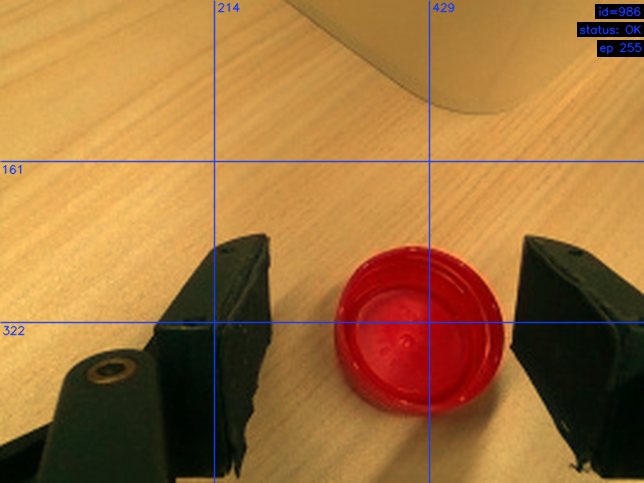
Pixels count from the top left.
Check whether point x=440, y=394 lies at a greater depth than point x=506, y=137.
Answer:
No
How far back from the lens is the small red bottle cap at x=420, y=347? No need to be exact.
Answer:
About 4 in
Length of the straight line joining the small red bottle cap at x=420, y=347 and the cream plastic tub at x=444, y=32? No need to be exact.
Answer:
About 3 in
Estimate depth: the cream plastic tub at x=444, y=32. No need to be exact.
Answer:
About 5 in
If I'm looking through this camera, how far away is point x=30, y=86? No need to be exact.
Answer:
About 5 in
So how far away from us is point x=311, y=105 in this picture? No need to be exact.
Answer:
About 5 in
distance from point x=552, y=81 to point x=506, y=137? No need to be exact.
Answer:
About 1 in
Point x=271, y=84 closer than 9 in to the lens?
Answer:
Yes
